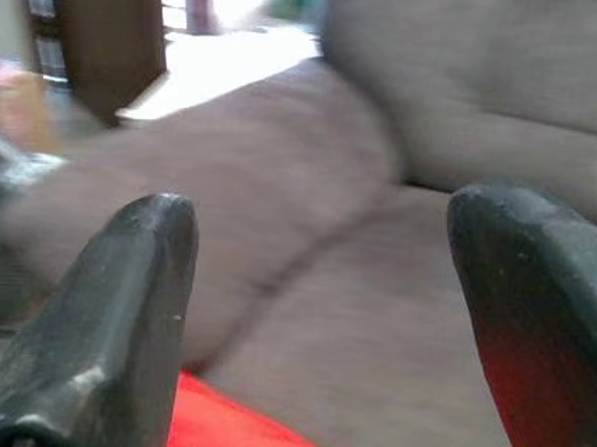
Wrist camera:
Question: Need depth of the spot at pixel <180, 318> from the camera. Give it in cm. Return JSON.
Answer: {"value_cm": 8.2}

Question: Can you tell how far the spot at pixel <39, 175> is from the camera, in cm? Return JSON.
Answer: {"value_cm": 60.5}

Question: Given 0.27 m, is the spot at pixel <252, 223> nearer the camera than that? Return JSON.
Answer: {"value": false}

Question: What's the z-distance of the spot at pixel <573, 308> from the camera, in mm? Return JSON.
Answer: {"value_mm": 66}

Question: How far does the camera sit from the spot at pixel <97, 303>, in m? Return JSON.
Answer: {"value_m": 0.061}

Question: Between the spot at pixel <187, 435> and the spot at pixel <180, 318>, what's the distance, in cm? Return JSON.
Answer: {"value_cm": 43.6}

